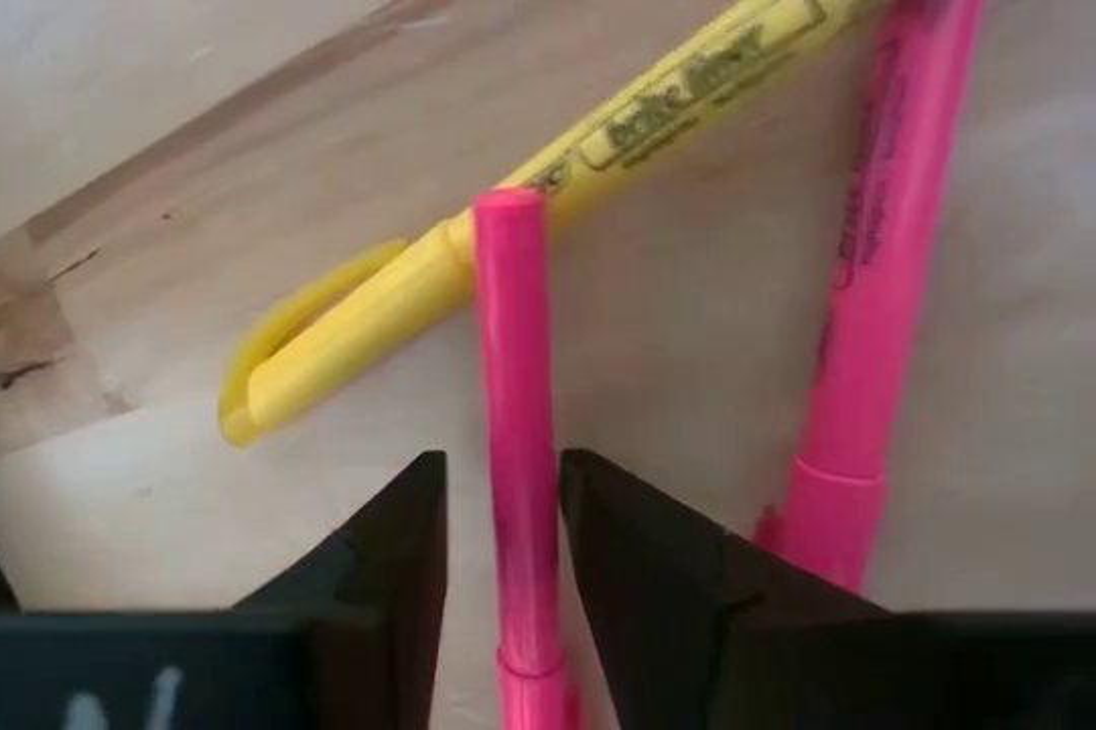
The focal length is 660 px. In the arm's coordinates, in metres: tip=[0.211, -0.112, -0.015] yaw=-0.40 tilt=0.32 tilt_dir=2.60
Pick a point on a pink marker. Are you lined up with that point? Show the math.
Pink marker: pixel (512, 408)
Spot straight below the gripper: (512, 485)
Gap right in the image ≈ 0.003 m
Gap up in the image ≈ 0.019 m
Image right, in the arm's axes = (cos(yaw), sin(yaw)) = (cos(-0.40), sin(-0.40)) = (0.921, -0.389)
Image up, in the arm's axes = (-sin(yaw), cos(yaw)) = (0.389, 0.921)
Move = gap right · image right + gap up · image up = 0.003 · (0.921, -0.389) + 0.019 · (0.389, 0.921) = (0.010, 0.016) m
New position = tip + move = (0.211, -0.112) + (0.010, 0.016) = (0.221, -0.096) m
Length of the move = √(0.010² + 0.016²) = 0.019 m
Lined up (within 0.02 m)? 0.019 < 0.02, so yes
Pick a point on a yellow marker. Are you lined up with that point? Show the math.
Yellow marker: pixel (386, 311)
Spot straight below the gripper: (512, 485)
Gap right in the image ≈ -0.018 m
Gap up in the image ≈ 0.030 m
Image right, in the arm's axes = (cos(yaw), sin(yaw)) = (cos(-0.40), sin(-0.40)) = (0.921, -0.389)
Image up, in the arm's axes = (-sin(yaw), cos(yaw)) = (0.389, 0.921)
Move = gap right · image right + gap up · image up = -0.018 · (0.921, -0.389) + 0.030 · (0.389, 0.921) = (-0.005, 0.035) m
New position = tip + move = (0.211, -0.112) + (-0.005, 0.035) = (0.206, -0.077) m
Length of the move = √((-0.005)² + 0.035²) = 0.035 m
Lined up (within 0.02 m)? 0.035 ≥ 0.02, so no
